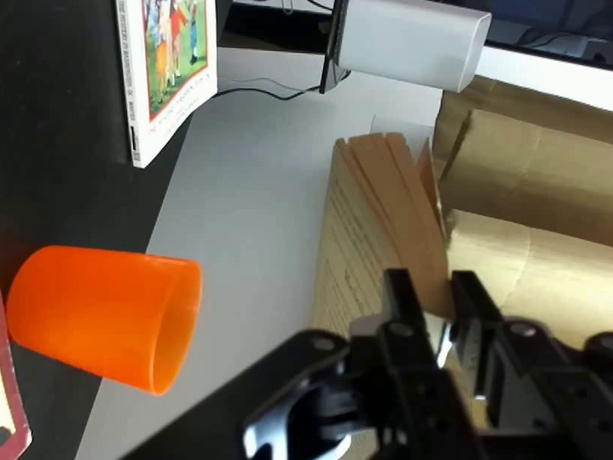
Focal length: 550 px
camera range to the surface at (426, 301): 6.2 inches
nearer the camera, the surface at (505, 202) or the surface at (395, 66): the surface at (505, 202)
distance the surface at (241, 153) to the surface at (395, 66): 11.8 inches
estimated depth of the surface at (145, 268): 11.5 inches
